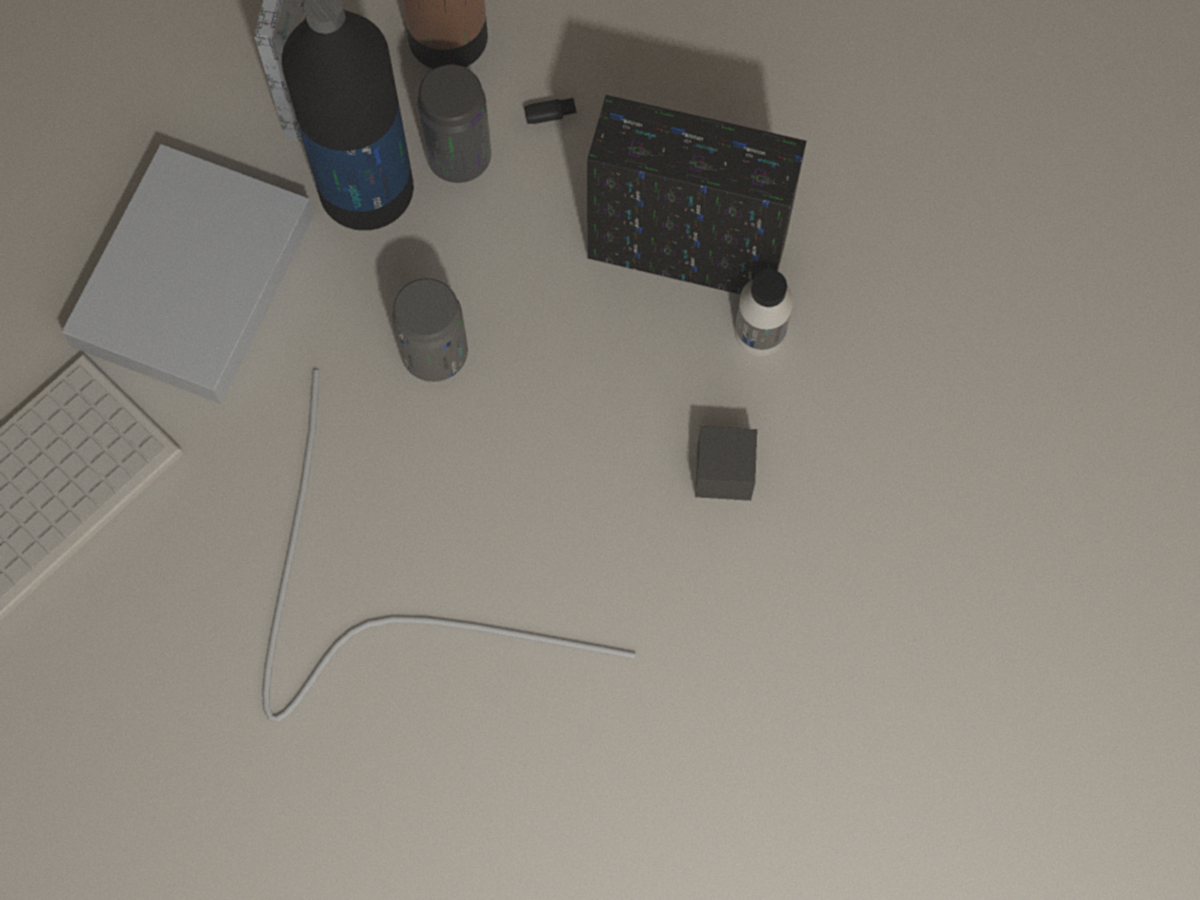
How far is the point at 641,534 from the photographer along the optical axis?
1740 mm

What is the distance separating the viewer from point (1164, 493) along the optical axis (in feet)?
5.75

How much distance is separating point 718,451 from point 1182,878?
0.52 m

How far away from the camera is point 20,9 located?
1910mm

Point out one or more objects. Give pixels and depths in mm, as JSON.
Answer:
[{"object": "plug", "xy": [549, 110], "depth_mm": 1860}]

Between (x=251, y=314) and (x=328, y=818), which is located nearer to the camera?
(x=328, y=818)

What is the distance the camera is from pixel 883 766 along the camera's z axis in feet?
5.49

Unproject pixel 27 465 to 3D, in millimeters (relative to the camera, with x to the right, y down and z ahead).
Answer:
(-498, 13, 1744)

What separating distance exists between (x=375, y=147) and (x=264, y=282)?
17.2cm

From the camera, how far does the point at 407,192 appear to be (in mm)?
1821

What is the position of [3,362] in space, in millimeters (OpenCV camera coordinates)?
(-533, -78, 1791)

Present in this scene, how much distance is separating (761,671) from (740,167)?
0.42 metres

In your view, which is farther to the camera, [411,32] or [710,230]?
[411,32]

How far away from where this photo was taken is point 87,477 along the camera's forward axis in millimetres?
1737

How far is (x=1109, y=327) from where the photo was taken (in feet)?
5.92

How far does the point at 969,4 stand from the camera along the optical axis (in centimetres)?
191.5

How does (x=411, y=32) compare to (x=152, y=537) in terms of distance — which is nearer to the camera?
(x=152, y=537)

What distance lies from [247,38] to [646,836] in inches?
32.98
